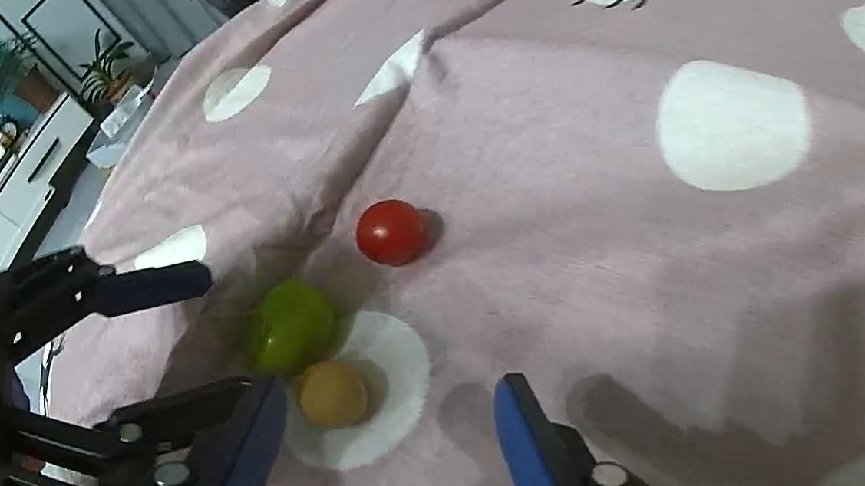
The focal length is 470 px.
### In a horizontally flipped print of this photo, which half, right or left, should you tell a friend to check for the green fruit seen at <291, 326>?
Right.

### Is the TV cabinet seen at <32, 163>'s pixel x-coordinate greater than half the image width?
No.

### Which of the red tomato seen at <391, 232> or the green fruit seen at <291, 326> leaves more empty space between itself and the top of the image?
The green fruit.

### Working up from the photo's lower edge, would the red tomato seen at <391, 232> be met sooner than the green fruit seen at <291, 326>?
No.

